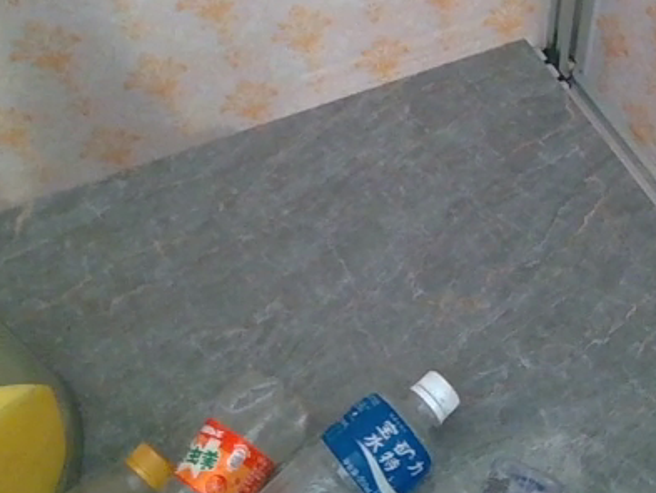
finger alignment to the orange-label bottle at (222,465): left: 10.4 cm, down: 27.8 cm
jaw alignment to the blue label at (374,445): left: 0.6 cm, down: 26.0 cm
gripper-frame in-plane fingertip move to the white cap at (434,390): right: 3.4 cm, down: 25.3 cm
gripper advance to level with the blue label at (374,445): 22.3 cm
